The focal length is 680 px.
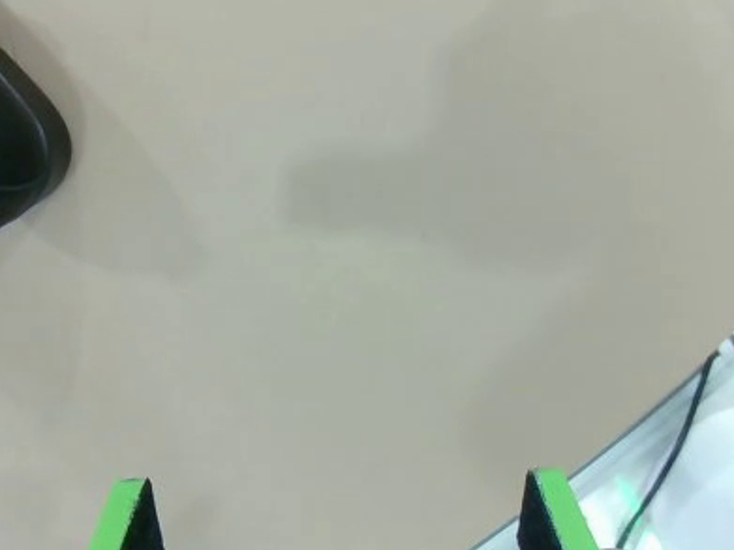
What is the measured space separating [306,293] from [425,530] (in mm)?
154

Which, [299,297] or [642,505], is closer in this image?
[299,297]

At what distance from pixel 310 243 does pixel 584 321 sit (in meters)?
0.142

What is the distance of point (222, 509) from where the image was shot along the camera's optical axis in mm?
369

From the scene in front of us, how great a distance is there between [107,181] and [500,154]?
0.191m

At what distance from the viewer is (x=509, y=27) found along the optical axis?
0.294 meters

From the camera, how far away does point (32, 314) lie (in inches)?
13.41

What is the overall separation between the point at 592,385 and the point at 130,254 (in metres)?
0.247

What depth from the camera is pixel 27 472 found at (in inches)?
14.54

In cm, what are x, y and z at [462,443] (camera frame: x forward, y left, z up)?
(35.2, -5.1, -8.9)

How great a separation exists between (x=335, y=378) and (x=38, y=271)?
0.550 ft

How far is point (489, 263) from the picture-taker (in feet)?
1.065

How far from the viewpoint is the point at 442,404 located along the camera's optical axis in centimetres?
34.6

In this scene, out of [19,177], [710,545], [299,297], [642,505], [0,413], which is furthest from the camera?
[642,505]

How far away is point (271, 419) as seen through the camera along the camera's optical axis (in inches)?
13.85

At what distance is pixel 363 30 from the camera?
0.297m

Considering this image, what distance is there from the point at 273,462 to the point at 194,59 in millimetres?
214

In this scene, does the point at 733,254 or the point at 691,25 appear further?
the point at 733,254

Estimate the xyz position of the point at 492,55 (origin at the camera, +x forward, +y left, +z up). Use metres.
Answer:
(0.298, -0.058, 0.100)

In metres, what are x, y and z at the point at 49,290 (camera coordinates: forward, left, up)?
(0.336, 0.169, -0.008)

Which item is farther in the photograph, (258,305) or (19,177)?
(258,305)

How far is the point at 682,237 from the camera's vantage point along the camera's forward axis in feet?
1.041

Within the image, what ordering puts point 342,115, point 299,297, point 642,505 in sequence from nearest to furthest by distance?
point 342,115
point 299,297
point 642,505
